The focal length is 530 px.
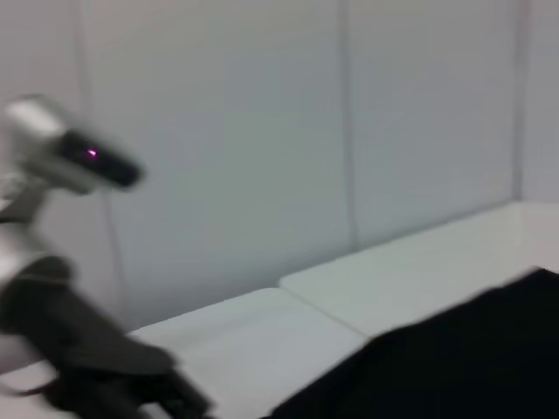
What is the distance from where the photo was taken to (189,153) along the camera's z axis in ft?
2.570

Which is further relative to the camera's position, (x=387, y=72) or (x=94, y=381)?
(x=387, y=72)

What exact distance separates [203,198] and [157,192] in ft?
0.228

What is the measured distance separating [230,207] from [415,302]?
31.5 centimetres

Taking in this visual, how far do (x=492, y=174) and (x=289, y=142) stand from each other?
44.9 cm

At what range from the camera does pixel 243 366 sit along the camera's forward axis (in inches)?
24.06

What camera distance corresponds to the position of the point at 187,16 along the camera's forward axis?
73.3cm

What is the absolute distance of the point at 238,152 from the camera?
816mm

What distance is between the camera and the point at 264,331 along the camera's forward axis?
0.690 metres

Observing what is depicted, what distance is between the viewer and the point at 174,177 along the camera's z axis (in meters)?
0.782

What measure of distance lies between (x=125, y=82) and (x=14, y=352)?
0.398 m

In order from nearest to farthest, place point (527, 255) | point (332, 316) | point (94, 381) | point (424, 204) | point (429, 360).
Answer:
point (94, 381) → point (429, 360) → point (332, 316) → point (527, 255) → point (424, 204)

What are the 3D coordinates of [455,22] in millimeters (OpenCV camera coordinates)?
(296, -328, 925)

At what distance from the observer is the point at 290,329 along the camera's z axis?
682 millimetres

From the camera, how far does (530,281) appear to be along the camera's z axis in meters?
0.716

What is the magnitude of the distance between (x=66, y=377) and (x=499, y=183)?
921 millimetres

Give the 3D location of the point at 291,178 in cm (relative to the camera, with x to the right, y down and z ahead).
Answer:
(1.1, -5.4, 86.5)

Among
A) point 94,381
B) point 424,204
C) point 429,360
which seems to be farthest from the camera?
point 424,204

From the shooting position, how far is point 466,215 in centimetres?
104.5

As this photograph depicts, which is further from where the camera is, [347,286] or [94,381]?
[347,286]

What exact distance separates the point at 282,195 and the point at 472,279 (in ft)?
1.035

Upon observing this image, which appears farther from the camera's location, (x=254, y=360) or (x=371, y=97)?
(x=371, y=97)

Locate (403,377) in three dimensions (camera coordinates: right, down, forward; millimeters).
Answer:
(121, 168, 539)
